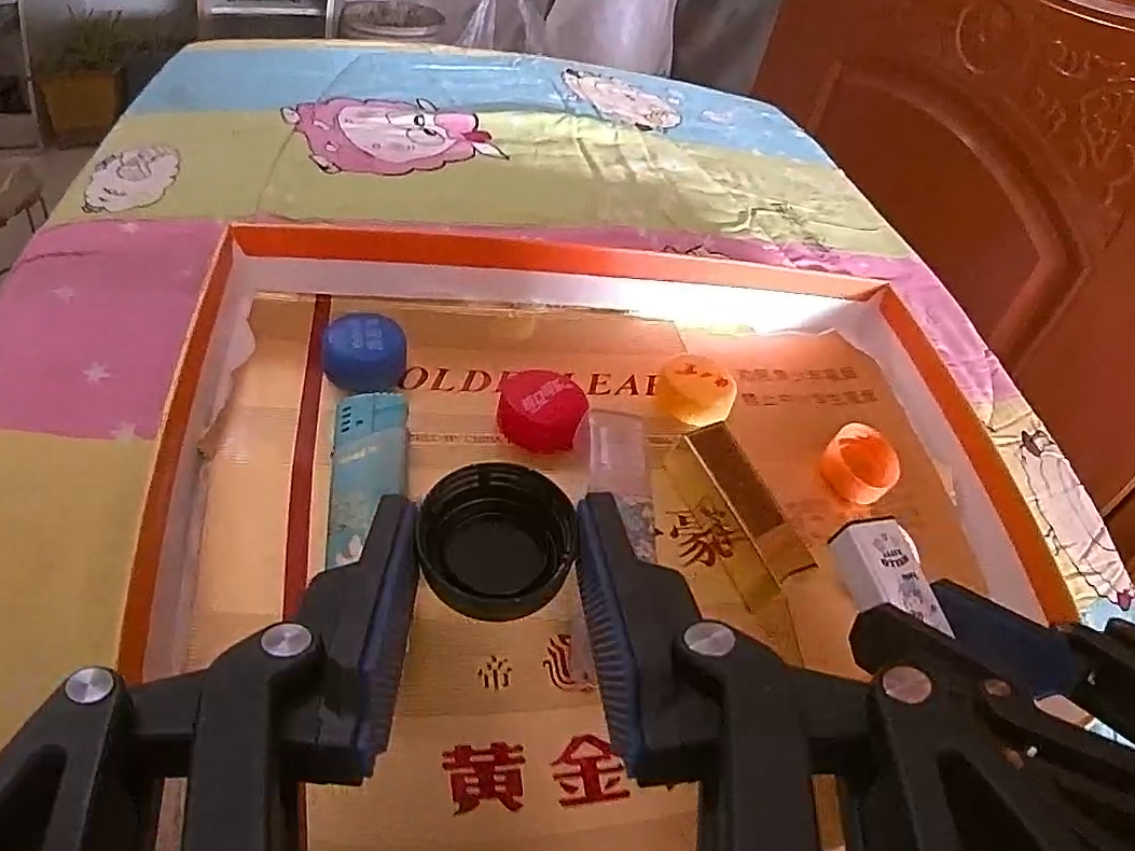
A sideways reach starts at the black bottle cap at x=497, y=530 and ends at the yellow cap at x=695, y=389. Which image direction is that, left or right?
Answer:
Right.
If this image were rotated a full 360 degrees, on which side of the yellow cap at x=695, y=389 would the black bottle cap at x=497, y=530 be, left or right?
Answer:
Left.
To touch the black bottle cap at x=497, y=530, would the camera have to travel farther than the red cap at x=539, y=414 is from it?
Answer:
No.
